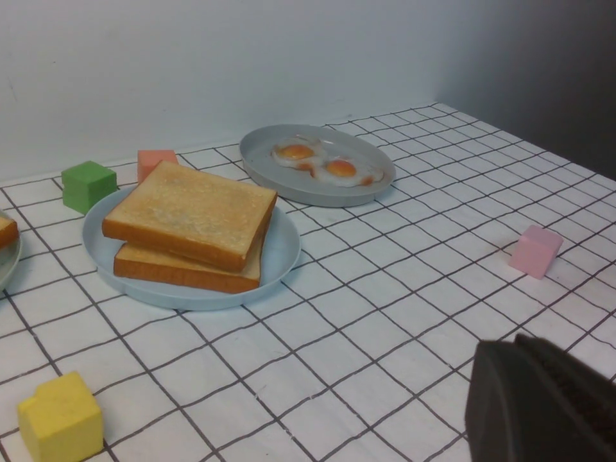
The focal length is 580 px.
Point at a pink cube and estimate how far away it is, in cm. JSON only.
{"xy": [538, 244], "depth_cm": 55.6}
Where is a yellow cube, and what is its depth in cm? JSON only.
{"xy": [59, 414], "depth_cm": 31.1}
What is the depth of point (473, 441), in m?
0.11
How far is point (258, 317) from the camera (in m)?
0.46
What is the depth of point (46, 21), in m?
0.53
